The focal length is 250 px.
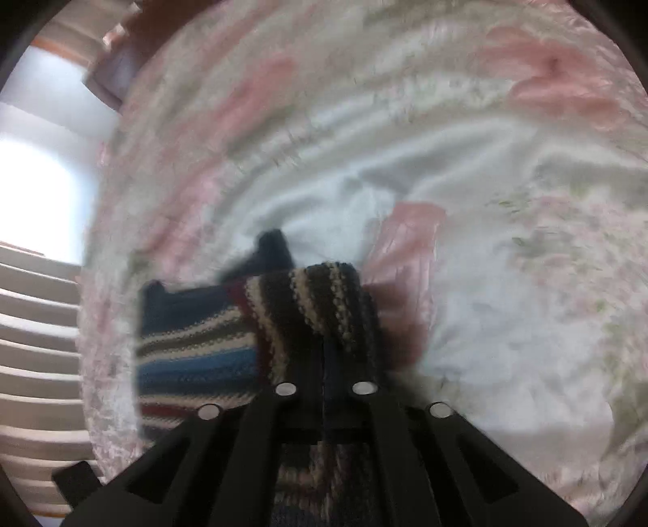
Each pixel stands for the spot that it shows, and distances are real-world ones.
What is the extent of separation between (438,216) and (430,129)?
61 millimetres

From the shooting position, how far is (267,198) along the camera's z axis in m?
0.20

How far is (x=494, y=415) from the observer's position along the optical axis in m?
0.09

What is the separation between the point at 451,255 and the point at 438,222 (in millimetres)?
19

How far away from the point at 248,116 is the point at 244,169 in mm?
109

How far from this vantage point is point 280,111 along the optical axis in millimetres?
224

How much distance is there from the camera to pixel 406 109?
0.14m

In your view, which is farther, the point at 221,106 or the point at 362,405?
the point at 221,106

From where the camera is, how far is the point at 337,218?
15.7 centimetres

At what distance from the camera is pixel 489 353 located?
0.10 m

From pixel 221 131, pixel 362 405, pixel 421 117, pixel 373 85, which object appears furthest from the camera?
pixel 221 131

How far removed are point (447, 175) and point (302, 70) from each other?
0.786 feet

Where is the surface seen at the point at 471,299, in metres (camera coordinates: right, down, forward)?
(0.071, 0.011, 0.105)

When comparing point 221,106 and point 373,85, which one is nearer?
point 373,85

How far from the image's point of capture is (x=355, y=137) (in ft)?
0.51

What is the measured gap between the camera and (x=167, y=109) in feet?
1.68

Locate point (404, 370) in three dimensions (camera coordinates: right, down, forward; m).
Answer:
(0.042, 0.048, 0.116)

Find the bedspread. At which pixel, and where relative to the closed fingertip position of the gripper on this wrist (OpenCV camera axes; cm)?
[405,121], offset (5.3, -14.0, 0.7)
